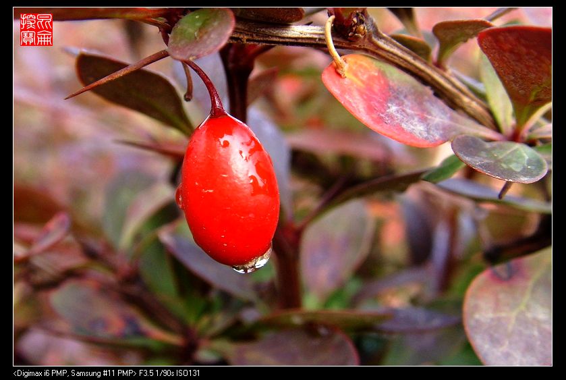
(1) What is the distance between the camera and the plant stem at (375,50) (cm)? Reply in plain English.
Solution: That's 5.4 cm.
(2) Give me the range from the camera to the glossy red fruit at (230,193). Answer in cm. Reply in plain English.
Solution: 4.7 cm, roughly.
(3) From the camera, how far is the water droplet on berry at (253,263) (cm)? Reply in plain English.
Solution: That's 5.0 cm.
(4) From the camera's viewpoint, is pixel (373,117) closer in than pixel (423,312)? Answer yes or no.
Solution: yes
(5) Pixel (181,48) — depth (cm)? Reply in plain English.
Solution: It's roughly 4.5 cm from the lens.
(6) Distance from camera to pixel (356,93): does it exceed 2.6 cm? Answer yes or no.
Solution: yes
